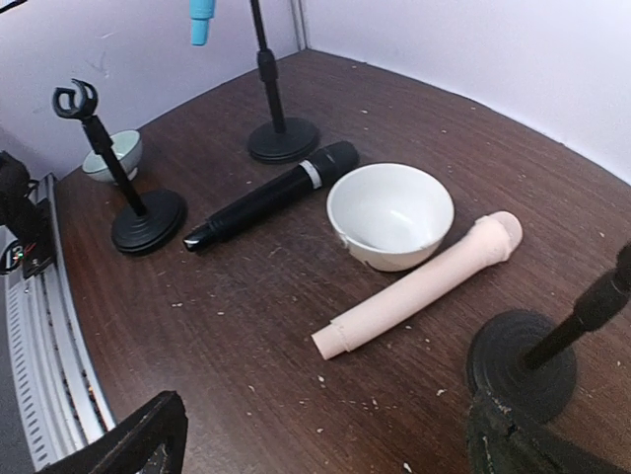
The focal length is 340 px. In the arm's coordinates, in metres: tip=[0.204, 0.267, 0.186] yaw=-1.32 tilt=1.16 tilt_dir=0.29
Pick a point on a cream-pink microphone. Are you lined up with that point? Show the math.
Cream-pink microphone: at (487, 246)
Where the gripper would land if it went straight down: (348, 456)
Offset right in the image ≈ 0.142 m
Offset up in the image ≈ 0.164 m
Image right, in the arm's axes = (cos(yaw), sin(yaw)) = (cos(-1.32), sin(-1.32)) = (0.248, -0.969)
Image up, in the arm's axes = (-sin(yaw), cos(yaw)) = (0.969, 0.248)
Move = offset right × image right + offset up × image up = 0.142 × (0.248, -0.969) + 0.164 × (0.969, 0.248) = (0.194, -0.097) m
Target = tip + move = (0.204, 0.267) + (0.194, -0.097) = (0.398, 0.170) m
Distance to move = √(0.194² + (-0.097)²) = 0.217 m
Lined up (within 0.02 m)? 0.217 ≥ 0.02, so no
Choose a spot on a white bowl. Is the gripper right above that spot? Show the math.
White bowl: at (388, 209)
Where the gripper would land if it went straight down: (348, 456)
Offset right in the image ≈ 0.056 m
Offset up in the image ≈ 0.234 m
Image right, in the arm's axes = (cos(yaw), sin(yaw)) = (cos(-1.32), sin(-1.32)) = (0.248, -0.969)
Image up, in the arm's axes = (-sin(yaw), cos(yaw)) = (0.969, 0.248)
Move = offset right × image right + offset up × image up = 0.056 × (0.248, -0.969) + 0.234 × (0.969, 0.248) = (0.241, 0.004) m
Target = tip + move = (0.204, 0.267) + (0.241, 0.004) = (0.445, 0.271) m
Distance to move = √(0.241² + 0.004²) = 0.241 m
Lined up (within 0.02 m)? 0.241 ≥ 0.02, so no
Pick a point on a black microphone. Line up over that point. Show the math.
Black microphone: at (333, 160)
Where the gripper would land if it went straight down: (348, 456)
Offset right in the image ≈ 0.001 m
Offset up in the image ≈ 0.313 m
Image right, in the arm's axes = (cos(yaw), sin(yaw)) = (cos(-1.32), sin(-1.32)) = (0.248, -0.969)
Image up, in the arm's axes = (-sin(yaw), cos(yaw)) = (0.969, 0.248)
Move = offset right × image right + offset up × image up = 0.001 × (0.248, -0.969) + 0.313 × (0.969, 0.248) = (0.304, 0.077) m
Target = tip + move = (0.204, 0.267) + (0.304, 0.077) = (0.508, 0.344) m
Distance to move = √(0.304² + 0.077²) = 0.314 m
Lined up to begin with (within 0.02 m)? 0.314 ≥ 0.02, so no
